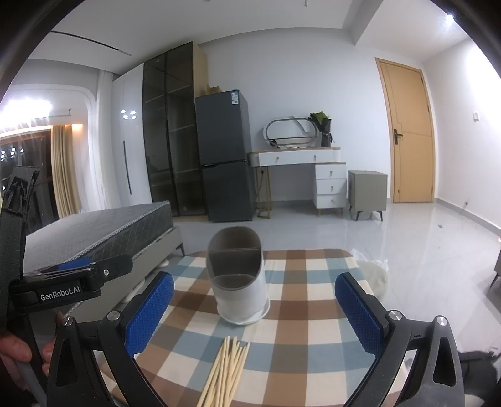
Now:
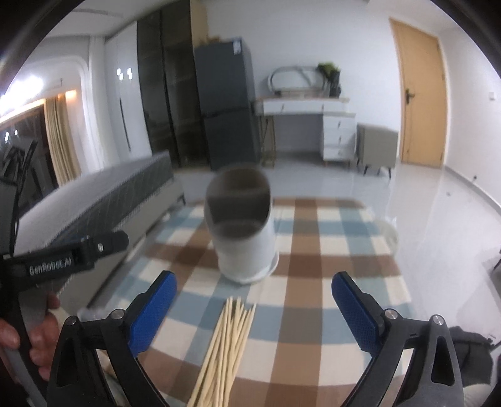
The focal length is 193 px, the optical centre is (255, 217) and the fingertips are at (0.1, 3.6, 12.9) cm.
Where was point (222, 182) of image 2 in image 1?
[221, 240]
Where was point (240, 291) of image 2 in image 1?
[236, 332]
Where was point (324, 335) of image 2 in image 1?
[310, 366]
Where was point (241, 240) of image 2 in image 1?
[237, 289]
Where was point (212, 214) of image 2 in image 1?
[213, 267]
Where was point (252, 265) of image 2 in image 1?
[247, 309]
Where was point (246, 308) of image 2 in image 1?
[241, 345]
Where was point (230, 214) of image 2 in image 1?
[227, 269]
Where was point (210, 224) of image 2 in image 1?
[211, 274]
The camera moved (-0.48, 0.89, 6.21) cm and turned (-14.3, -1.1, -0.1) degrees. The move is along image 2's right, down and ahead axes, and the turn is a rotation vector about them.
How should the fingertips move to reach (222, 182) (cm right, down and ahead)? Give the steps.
Same point in image 1: (221, 240)
Lens distortion: small
Corrected for the turn = (221, 240) rotated by (14.3, 1.1, 0.1) degrees = (225, 192)
Parallax in y = 192 - 182 = 10 px
Pixels from centre = 192 - 217 = -25 px
Depth = (focal length * move down - pixels from centre * move ahead) / parallax = (193 * 0.89 - (-25) * 6.21) / 10 = (171.77 - (-155.25)) / 10 = 327.02 / 10 = 32.7 cm
Right of the camera ~ -5.7 cm
Down from the camera ~ -6.1 cm
From the fingertips = (right, down, depth) - fingertips = (-5.7, -6.1, 32.7) - (0.1, 3.6, 12.9) = (-5.8, -9.7, 19.8) cm
Between the fingers? no
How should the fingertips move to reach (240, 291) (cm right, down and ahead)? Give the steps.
Same point in image 1: (236, 332)
Lens distortion: too large to triangulate
Estimated depth ~ 31.5 cm
Right of the camera ~ -2.6 cm
Down from the camera ~ 12.8 cm
From the fingertips = (right, down, depth) - fingertips = (-2.6, 12.8, 31.5) - (0.1, 3.6, 12.9) = (-2.7, 9.2, 18.6) cm
Between the fingers? no
